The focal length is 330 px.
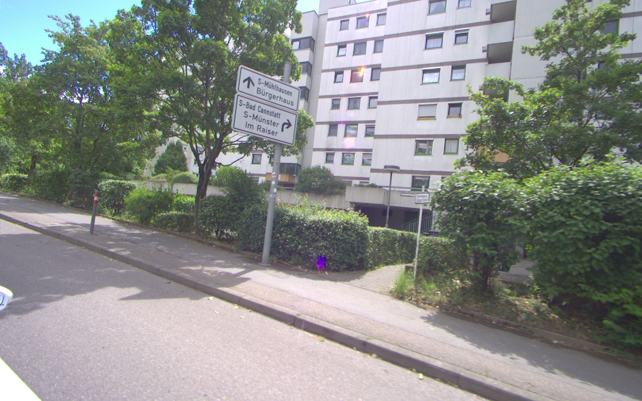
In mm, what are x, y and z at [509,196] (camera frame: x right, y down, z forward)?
(2921, -196, 5154)

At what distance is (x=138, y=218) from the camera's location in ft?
36.9

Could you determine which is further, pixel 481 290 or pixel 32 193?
pixel 32 193

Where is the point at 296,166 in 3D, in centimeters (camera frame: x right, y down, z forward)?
(-287, -448, 3588)

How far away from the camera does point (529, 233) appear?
4790 millimetres

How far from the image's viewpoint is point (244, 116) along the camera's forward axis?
22.7ft

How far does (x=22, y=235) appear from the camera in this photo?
7.67 metres

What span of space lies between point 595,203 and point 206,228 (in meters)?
8.72

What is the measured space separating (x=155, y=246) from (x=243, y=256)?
6.99 ft

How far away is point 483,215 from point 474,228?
555 millimetres

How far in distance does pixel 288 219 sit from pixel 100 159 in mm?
11395

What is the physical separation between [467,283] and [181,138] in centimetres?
958

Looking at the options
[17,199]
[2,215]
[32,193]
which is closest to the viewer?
[2,215]

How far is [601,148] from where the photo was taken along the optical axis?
7.53 metres

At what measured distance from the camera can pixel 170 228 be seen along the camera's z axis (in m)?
10.6

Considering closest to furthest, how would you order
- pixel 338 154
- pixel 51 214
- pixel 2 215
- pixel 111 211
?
pixel 2 215, pixel 51 214, pixel 111 211, pixel 338 154

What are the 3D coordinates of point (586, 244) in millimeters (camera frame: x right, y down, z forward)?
(3681, 465, 4602)

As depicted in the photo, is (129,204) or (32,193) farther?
(32,193)

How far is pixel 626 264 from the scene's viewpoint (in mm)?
4618

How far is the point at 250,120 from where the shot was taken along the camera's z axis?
22.9 ft

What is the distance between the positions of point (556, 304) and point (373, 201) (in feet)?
53.7

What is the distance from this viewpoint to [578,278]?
15.5 feet

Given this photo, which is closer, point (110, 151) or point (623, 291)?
point (623, 291)
